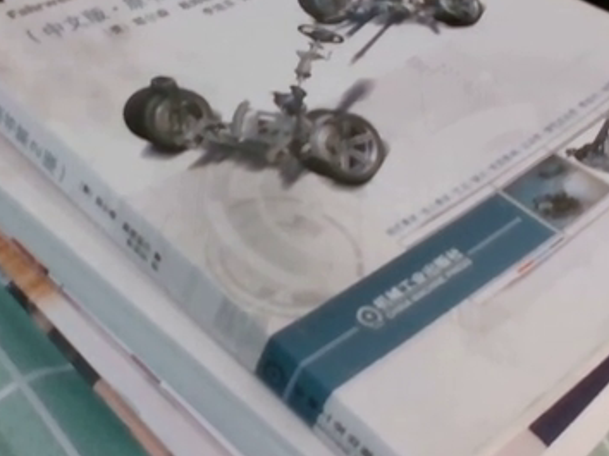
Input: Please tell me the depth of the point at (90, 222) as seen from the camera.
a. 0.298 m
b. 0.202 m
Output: a
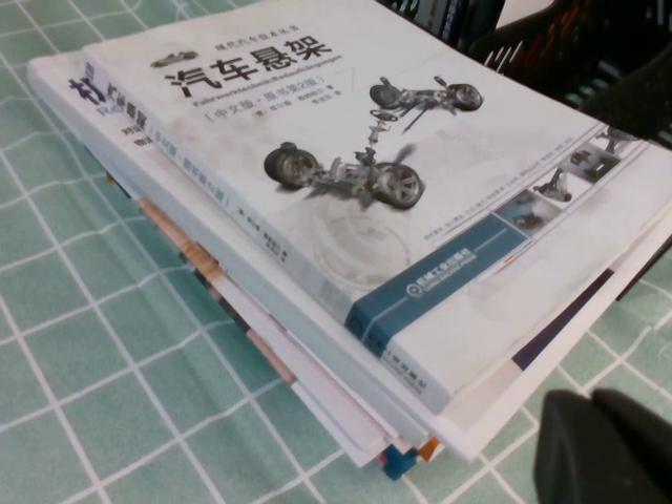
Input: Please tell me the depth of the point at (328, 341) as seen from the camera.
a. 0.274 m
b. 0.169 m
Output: a
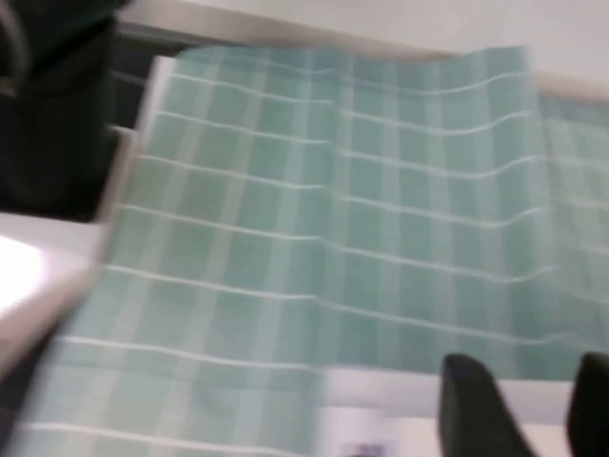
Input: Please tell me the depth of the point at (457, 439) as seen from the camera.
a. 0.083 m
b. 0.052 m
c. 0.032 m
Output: a
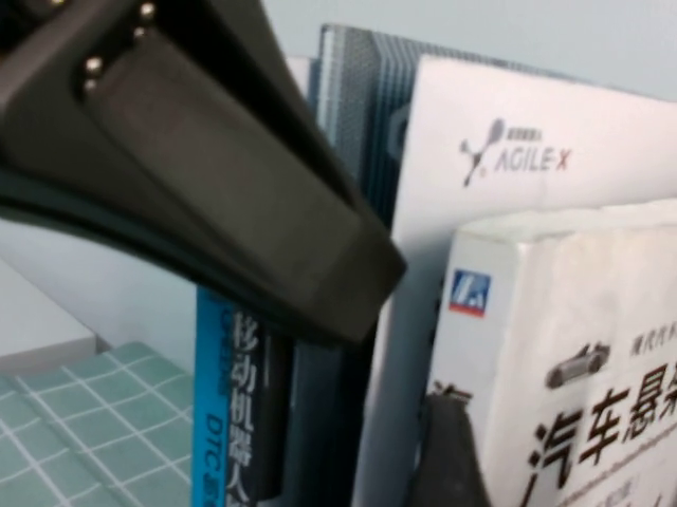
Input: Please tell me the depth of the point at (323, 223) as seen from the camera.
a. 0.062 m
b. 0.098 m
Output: b
